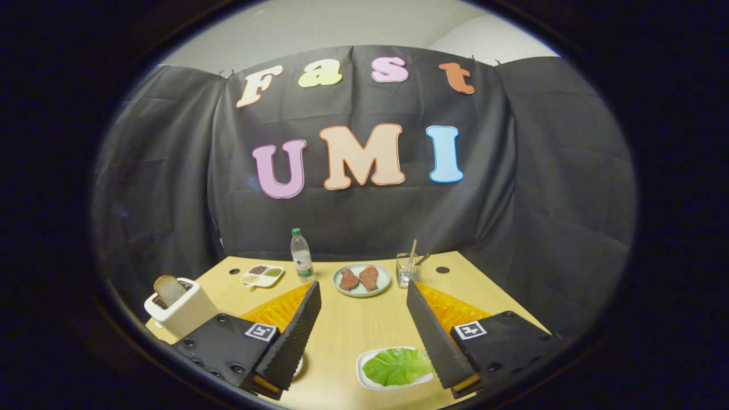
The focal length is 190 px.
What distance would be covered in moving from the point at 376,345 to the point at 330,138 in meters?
0.913

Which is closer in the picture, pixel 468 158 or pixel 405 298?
pixel 405 298

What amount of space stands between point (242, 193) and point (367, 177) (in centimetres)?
67.9

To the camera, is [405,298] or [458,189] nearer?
[405,298]

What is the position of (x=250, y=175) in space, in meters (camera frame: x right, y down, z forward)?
(-0.626, -0.222, 0.824)

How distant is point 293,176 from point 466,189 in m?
0.851

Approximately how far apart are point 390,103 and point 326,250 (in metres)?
0.905

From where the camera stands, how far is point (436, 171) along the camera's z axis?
2.743ft

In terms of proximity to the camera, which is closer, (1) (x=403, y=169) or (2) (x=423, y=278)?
(2) (x=423, y=278)

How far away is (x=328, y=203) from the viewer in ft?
2.843

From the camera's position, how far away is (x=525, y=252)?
73.9 cm

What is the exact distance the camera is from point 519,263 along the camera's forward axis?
2.528 feet

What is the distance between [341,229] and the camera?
895 mm

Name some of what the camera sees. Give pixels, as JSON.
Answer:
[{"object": "leafy greens", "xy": [397, 366]}, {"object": "bread", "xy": [168, 289]}, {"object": "toaster", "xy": [182, 310]}]

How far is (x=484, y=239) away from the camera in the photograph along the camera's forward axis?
2.873 ft

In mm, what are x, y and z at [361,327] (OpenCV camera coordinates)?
(-21, 352, 408)

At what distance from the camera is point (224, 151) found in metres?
0.773

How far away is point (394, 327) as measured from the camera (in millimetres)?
407
